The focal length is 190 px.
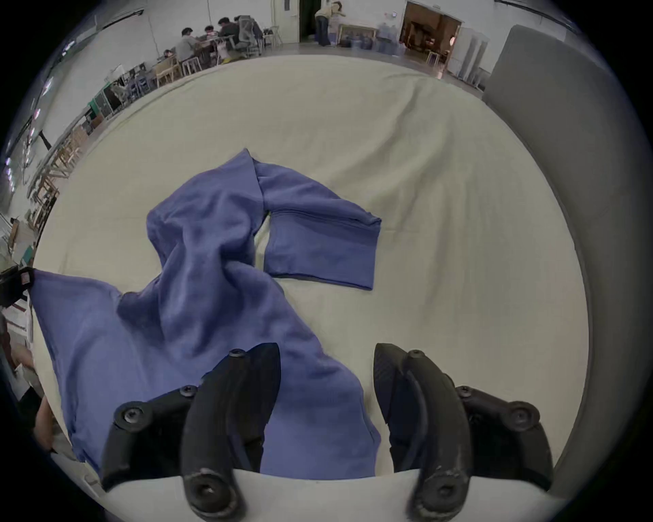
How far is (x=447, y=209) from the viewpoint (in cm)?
17.3

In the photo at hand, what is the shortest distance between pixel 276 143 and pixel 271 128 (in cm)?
3.3

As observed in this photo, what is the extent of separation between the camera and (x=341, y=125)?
224 millimetres

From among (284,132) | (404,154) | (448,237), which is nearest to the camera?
(448,237)

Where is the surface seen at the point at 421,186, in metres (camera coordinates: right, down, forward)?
(0.103, -0.081, 0.183)

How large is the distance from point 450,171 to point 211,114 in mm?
431

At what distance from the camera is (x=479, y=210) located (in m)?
0.178

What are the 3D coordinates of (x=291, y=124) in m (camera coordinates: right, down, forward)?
(-0.053, -0.207, 0.242)

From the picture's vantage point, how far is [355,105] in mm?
250

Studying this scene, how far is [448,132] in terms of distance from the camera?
0.798 ft

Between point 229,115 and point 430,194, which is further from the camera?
point 229,115

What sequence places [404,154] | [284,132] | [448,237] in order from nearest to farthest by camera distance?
[448,237] < [404,154] < [284,132]

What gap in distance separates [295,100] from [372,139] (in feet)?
0.571

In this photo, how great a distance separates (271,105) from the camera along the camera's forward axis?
257 mm

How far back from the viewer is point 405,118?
0.244m

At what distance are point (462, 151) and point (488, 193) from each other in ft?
0.294

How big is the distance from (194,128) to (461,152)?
18.49 inches

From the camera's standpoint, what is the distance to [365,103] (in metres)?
0.255

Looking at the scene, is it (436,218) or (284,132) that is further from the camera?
(284,132)

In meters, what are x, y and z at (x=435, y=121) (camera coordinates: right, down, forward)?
(0.199, -0.254, 0.254)

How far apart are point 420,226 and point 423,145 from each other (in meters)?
0.144

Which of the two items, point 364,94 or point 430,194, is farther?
point 364,94

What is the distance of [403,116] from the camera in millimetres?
247
